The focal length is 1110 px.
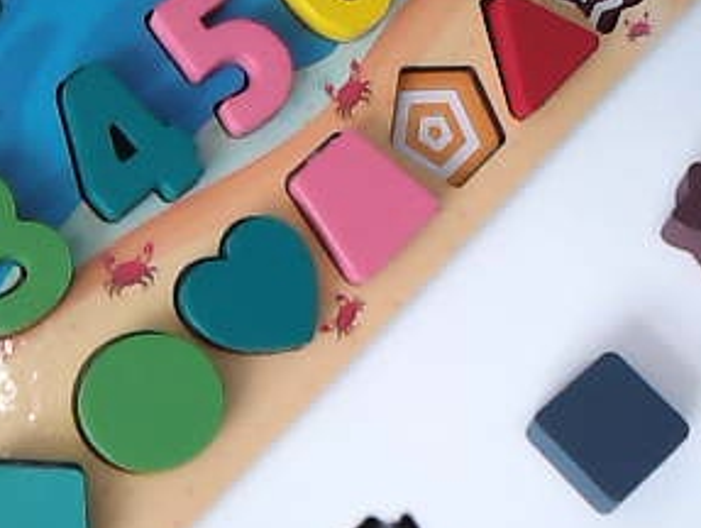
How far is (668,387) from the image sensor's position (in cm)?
30.2

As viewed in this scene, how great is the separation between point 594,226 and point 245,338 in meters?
0.109

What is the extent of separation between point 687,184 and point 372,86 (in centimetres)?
9.5

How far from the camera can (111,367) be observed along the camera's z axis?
26.5 cm

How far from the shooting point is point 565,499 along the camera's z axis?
0.296 m

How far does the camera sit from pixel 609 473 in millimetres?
279

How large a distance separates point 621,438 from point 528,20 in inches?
4.81

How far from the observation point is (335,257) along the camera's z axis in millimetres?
290

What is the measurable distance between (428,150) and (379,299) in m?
0.047

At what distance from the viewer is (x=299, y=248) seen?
28.6 centimetres

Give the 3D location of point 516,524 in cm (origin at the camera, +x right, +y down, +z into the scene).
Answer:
(4.5, 7.0, 29.2)

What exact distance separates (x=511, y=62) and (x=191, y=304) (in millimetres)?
116

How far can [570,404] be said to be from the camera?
284mm

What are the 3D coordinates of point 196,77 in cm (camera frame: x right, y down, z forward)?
(-3.8, -4.6, 28.5)

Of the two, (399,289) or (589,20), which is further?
(589,20)

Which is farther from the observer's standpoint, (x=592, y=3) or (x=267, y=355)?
(x=592, y=3)

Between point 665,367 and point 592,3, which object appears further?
point 592,3

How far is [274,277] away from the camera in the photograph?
28.3 centimetres

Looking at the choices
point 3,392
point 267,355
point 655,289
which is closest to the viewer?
point 3,392

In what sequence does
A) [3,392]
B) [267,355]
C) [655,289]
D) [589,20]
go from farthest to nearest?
[589,20]
[655,289]
[267,355]
[3,392]

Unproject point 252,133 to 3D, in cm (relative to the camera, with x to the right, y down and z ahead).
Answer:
(-2.5, -3.3, 29.2)

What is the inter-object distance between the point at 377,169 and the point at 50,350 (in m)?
0.094

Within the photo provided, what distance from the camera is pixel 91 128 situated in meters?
0.275
